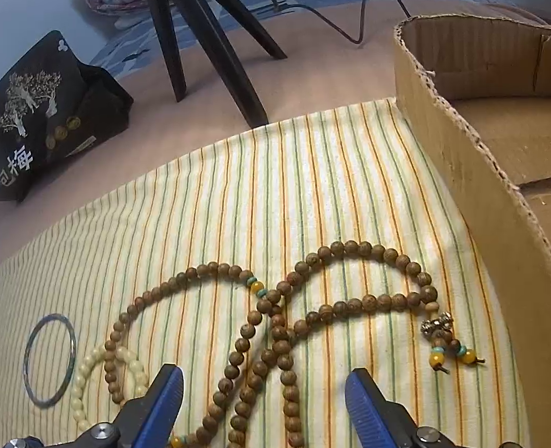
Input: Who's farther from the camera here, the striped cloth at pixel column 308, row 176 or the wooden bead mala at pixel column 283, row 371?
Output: striped cloth
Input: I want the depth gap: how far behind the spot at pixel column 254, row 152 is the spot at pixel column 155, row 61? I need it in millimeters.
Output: 212
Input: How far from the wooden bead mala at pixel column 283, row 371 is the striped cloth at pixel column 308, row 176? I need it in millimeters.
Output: 106
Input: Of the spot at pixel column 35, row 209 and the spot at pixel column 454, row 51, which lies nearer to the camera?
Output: spot at pixel column 454, row 51
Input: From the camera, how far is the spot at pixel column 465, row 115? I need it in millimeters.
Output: 166
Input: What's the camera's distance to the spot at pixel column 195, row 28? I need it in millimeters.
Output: 194
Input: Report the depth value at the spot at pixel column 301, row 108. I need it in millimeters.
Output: 227
